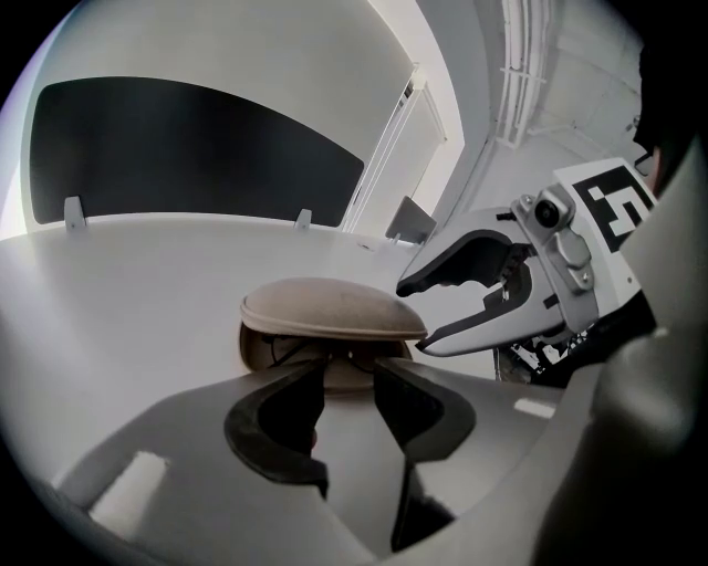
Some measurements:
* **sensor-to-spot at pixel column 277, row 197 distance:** 36.3 centimetres
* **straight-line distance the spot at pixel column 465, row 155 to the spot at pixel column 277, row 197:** 203.6 centimetres
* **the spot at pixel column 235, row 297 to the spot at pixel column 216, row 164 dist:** 27.2 centimetres
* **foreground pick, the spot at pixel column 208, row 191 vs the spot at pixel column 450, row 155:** The spot at pixel column 208, row 191
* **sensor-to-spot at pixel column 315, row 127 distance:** 47.9 centimetres
